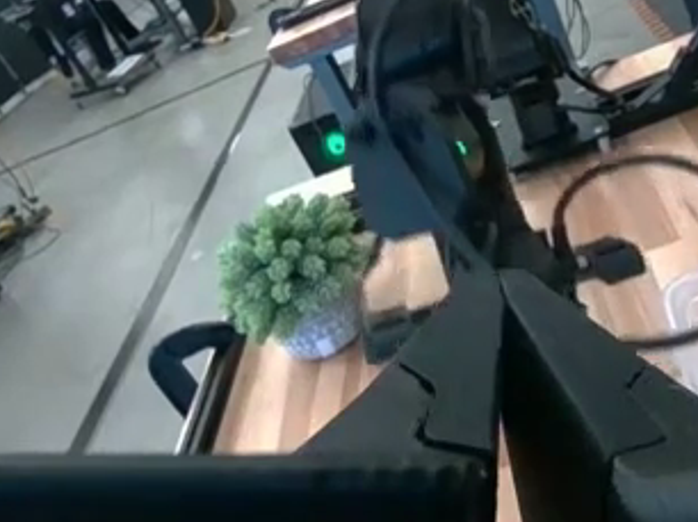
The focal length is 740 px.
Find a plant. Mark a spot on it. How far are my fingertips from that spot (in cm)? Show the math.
Where the fingertips would meet: at (509, 308), depth ≈ 11.0 cm
Plant: at (295, 254), depth ≈ 61.6 cm
Ahead = object depth - fingertip depth = 61.6 - 11.0 = 50.6 cm
Right of the fingertips ≈ -13.1 cm
Down from the fingertips ≈ 4.3 cm
Total distance = √(ahead² + right² + down²) = √(50.6² + (-13.1)² + 4.3²) = 52.4 cm
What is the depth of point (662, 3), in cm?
279.2
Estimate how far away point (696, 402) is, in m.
0.067
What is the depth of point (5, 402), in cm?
234.2
